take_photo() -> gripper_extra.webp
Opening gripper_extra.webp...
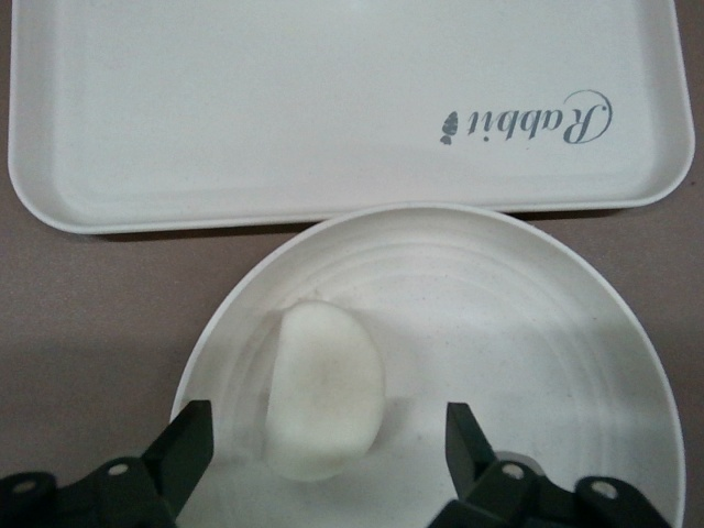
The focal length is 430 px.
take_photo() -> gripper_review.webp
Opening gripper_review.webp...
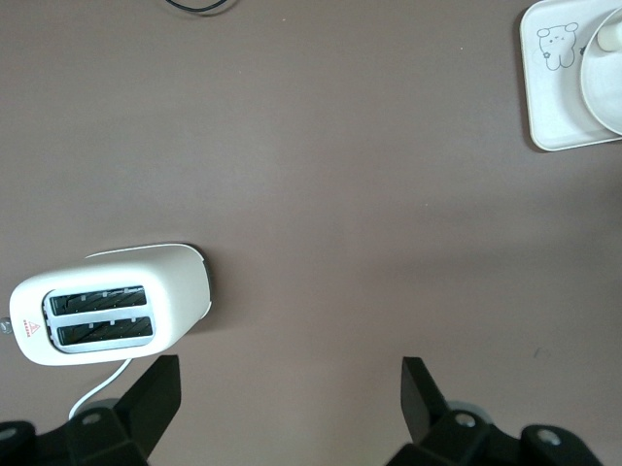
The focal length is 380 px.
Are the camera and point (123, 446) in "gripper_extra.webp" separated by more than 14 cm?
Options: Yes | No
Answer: Yes
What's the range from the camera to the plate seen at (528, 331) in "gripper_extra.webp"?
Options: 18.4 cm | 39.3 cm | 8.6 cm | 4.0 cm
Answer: 18.4 cm
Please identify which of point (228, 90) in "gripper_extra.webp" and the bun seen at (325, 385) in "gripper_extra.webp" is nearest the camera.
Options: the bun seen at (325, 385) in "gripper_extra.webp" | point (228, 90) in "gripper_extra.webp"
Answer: the bun seen at (325, 385) in "gripper_extra.webp"
